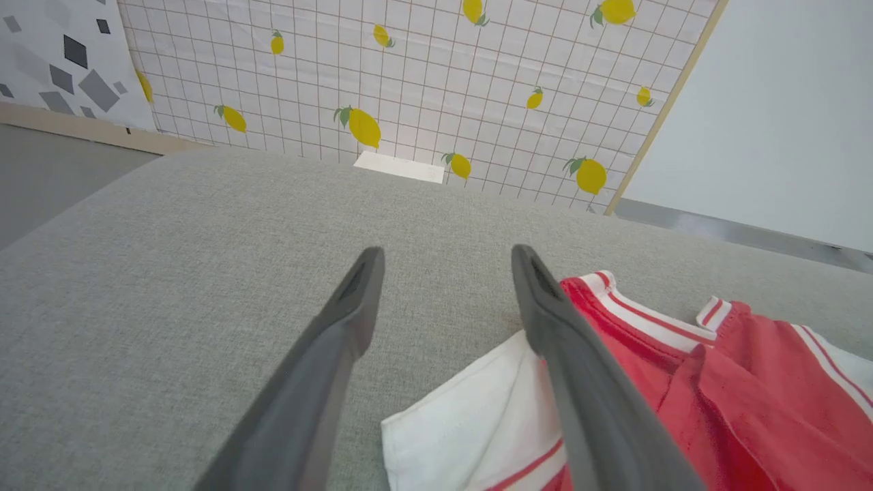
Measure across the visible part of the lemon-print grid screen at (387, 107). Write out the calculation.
True size: about 128.7 cm
Opposite edges: (151, 107), (671, 107)
Size in pixels = 671 - 151 = 520 px
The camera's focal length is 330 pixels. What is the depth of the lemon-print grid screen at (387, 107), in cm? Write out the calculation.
Distance = focal length * true size / size in pixels = 330 * 128.7 / 520 = 81.7 cm
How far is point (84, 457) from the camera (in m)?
0.12
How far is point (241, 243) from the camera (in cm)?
23.5
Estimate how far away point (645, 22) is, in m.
0.65
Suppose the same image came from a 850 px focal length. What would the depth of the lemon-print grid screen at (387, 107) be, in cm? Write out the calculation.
Distance = focal length * true size / size in pixels = 850 * 128.7 / 520 = 210.4 cm
